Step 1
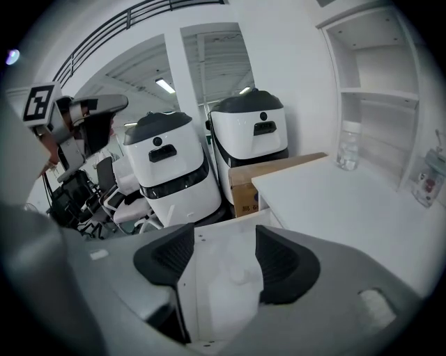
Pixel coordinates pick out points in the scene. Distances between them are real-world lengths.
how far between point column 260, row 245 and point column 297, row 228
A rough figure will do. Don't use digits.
thirteen centimetres
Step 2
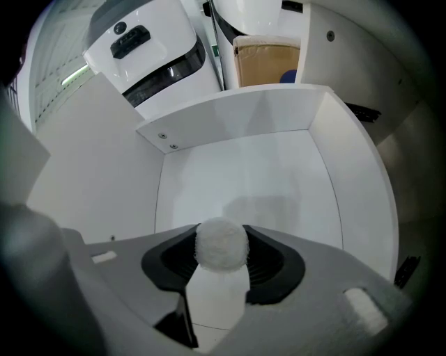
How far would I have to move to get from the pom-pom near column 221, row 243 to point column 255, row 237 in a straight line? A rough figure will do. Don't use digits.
three centimetres
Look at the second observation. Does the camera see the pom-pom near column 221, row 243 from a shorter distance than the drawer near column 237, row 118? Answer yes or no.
yes
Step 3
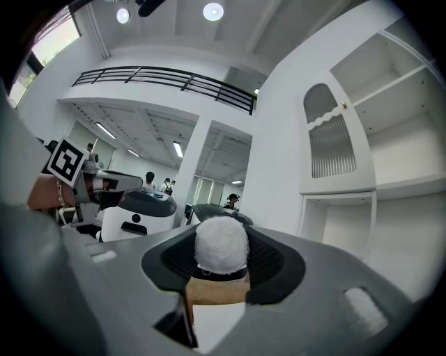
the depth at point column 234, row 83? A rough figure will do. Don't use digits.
two hundred eighty-seven centimetres
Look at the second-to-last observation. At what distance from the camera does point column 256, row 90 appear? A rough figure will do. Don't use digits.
ten centimetres
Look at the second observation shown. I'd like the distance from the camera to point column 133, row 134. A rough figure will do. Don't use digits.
thirteen centimetres
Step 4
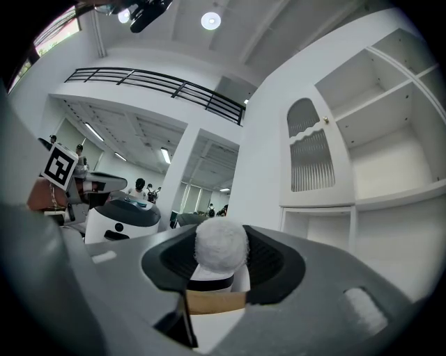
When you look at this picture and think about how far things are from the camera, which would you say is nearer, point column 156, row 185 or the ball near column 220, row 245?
the ball near column 220, row 245
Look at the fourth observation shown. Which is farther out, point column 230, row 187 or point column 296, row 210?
point column 230, row 187
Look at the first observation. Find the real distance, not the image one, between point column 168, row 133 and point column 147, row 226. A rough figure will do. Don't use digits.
one hundred twenty-one centimetres
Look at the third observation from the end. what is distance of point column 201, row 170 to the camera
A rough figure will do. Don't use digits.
seventeen centimetres
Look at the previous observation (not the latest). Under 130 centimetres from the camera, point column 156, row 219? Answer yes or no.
yes
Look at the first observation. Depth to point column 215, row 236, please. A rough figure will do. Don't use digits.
thirty-four centimetres
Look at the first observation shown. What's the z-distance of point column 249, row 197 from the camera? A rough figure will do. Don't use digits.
forty-six centimetres
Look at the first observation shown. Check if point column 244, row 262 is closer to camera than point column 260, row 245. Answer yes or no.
no
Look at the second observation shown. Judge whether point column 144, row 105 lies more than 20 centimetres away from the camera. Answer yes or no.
yes
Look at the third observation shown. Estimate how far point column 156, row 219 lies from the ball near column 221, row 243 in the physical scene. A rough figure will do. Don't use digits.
sixty-eight centimetres
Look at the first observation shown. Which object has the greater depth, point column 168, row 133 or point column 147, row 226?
point column 147, row 226
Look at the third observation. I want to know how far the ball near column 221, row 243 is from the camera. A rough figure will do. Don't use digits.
nine centimetres
